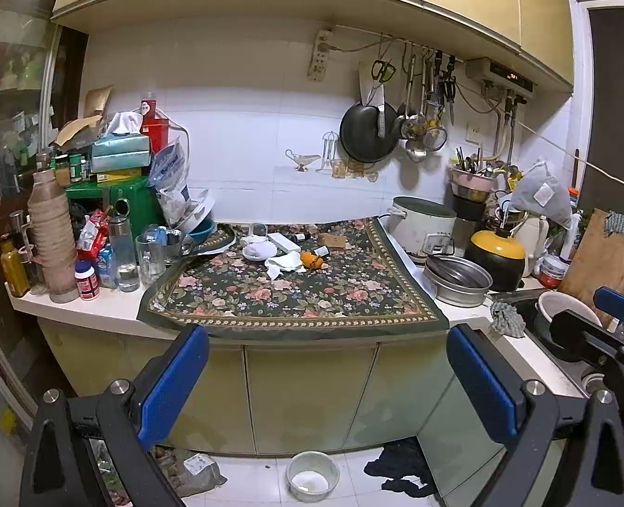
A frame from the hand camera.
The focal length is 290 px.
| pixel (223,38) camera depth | 29 in. |
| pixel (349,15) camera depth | 26 in. |
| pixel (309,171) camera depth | 39 in. |
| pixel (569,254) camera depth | 32 in. |
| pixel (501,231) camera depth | 34 in. |
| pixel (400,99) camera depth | 35 in. |
